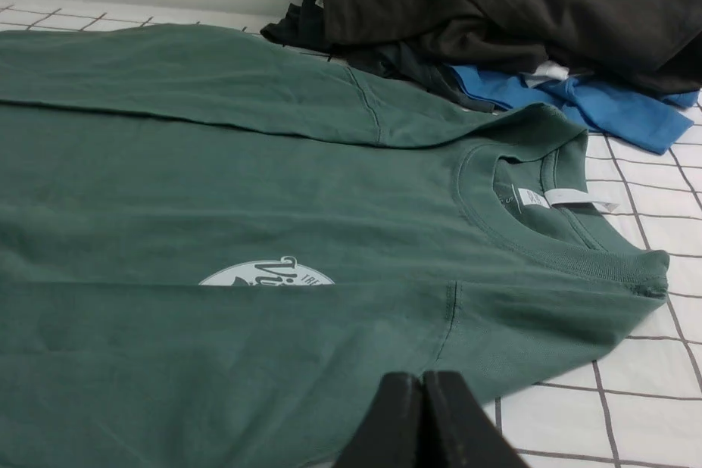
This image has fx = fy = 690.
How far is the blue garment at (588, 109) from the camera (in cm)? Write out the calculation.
Real span ≈ 18.3 cm
Endpoints: (466, 93), (692, 124)
Span in pixels = √((692 - 466)² + (124 - 93)²) = 228 px
Distance = focal length × real span / span in pixels = 690 × 18.3 / 228 = 55.4 cm
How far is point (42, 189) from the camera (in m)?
0.439
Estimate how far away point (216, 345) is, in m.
0.337
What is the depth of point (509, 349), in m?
0.349
